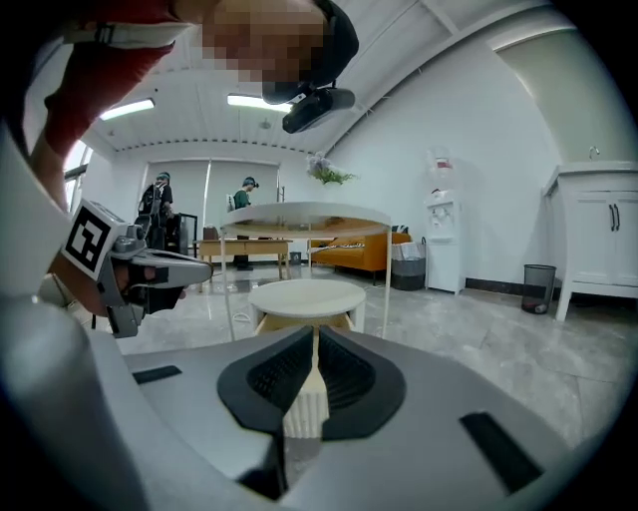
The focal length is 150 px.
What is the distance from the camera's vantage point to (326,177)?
0.680 metres

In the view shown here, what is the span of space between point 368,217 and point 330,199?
3.240 meters

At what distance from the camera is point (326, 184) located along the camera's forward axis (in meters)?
0.710

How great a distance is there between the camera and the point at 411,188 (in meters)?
1.574

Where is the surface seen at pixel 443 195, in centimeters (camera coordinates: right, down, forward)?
(106.2, -48.6, 100.6)

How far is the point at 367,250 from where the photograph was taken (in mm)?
1395

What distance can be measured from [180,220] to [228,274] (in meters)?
1.599

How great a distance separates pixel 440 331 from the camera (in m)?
0.518

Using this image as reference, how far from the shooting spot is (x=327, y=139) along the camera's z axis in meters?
3.031

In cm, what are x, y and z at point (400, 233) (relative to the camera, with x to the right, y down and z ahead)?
(96.1, -22.8, 160.6)

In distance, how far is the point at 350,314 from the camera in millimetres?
435

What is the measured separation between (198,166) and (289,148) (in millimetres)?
2345

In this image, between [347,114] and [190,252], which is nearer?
[347,114]

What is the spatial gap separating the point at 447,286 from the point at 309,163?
1.368m

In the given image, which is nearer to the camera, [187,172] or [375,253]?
[375,253]

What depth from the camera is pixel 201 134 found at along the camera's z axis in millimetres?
2330

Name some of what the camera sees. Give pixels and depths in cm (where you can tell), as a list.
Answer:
- low round cabinet [306,295]: 51.6 cm
- bin [537,286]

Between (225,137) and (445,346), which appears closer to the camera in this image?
(445,346)
